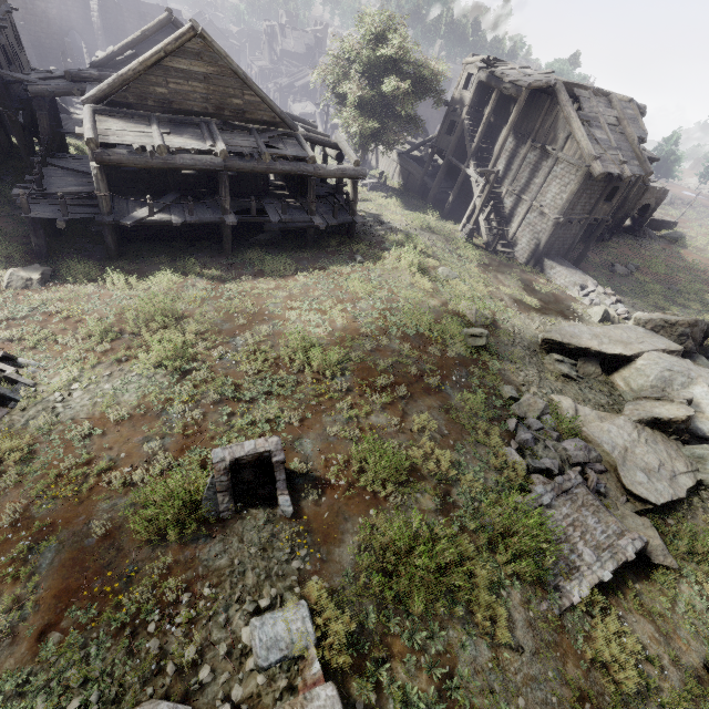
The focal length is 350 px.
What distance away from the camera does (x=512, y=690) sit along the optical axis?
548 cm

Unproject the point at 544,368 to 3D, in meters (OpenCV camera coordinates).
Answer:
(7.70, 0.56, 14.36)

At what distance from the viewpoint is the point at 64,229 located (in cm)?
1627

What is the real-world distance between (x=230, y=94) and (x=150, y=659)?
62.4 ft

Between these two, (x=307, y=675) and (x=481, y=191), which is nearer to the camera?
(x=307, y=675)

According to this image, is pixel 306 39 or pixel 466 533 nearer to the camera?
pixel 466 533

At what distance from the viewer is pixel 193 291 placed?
1394 centimetres

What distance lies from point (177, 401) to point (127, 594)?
178 inches

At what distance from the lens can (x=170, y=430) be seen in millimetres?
8555

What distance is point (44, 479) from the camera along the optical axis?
24.1ft

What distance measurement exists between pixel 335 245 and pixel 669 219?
46.8m

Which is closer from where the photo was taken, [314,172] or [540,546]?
[540,546]

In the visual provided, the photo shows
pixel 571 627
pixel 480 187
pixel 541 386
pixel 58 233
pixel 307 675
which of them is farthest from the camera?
pixel 480 187

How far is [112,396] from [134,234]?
11.1 metres

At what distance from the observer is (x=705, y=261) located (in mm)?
35125

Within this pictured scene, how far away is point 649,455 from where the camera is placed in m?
10.7

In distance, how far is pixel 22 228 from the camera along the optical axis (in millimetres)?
15547

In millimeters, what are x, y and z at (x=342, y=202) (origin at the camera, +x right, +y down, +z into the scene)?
(-656, -8594, 20000)

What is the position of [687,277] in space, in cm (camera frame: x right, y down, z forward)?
(2764, -639, 2944)

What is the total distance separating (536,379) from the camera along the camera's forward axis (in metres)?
13.4

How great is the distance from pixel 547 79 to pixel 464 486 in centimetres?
2483

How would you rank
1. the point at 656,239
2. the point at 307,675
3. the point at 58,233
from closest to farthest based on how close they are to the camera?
the point at 307,675 < the point at 58,233 < the point at 656,239

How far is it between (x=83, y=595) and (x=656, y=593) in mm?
11314
